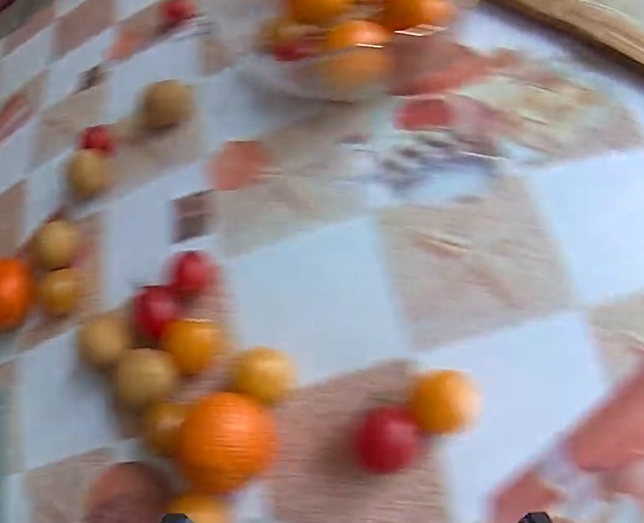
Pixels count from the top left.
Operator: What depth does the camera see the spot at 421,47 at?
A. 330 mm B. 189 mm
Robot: B. 189 mm
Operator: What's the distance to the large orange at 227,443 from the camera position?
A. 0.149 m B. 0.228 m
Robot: A. 0.149 m
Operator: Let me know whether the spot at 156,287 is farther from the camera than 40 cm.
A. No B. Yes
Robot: A. No
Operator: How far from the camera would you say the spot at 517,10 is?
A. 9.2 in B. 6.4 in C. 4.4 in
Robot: A. 9.2 in
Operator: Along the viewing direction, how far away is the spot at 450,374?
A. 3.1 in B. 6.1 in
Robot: B. 6.1 in
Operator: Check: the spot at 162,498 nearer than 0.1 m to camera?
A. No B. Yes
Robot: A. No
